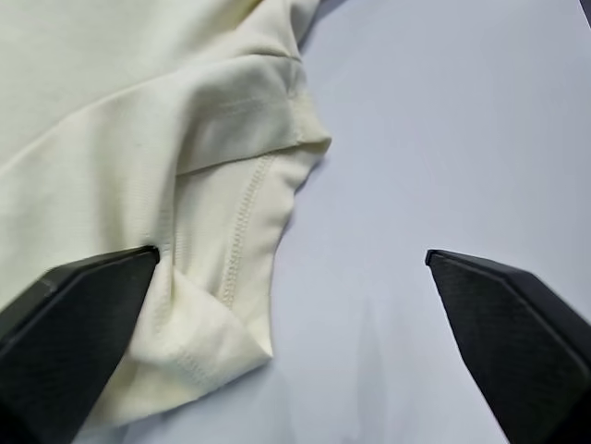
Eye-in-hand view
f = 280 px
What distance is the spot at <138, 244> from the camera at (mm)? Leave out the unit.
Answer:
97
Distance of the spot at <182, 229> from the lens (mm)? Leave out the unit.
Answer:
114
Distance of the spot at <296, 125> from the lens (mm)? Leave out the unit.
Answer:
141
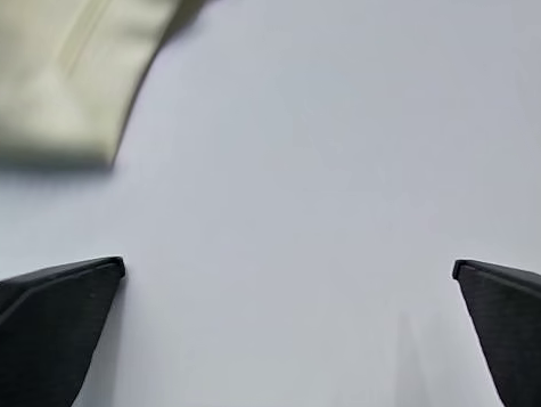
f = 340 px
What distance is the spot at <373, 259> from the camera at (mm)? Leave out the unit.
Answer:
122
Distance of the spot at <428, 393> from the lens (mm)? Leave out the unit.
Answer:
108
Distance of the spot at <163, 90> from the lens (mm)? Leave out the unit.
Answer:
129
